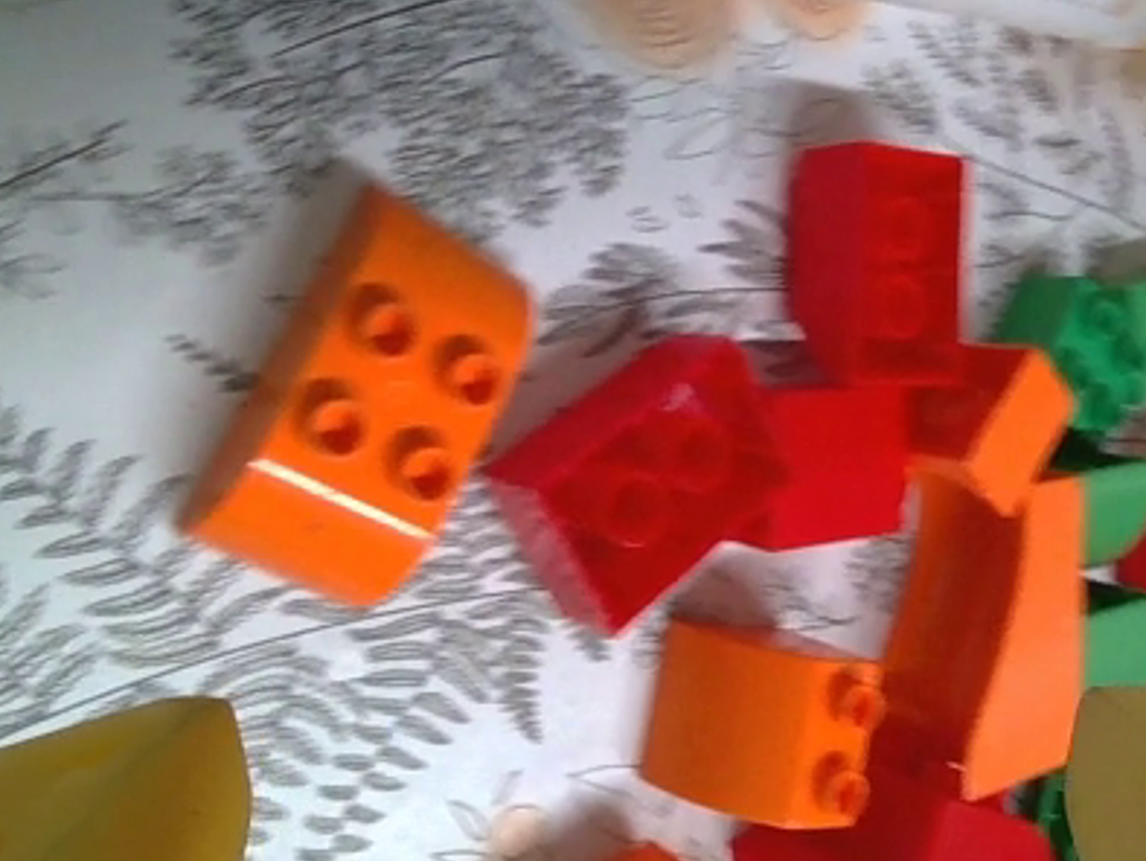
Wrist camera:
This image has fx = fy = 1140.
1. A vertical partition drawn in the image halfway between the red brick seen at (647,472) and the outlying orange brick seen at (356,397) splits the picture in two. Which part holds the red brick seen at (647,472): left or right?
right
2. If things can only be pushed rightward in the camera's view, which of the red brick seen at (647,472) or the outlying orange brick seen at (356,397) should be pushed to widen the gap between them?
the red brick
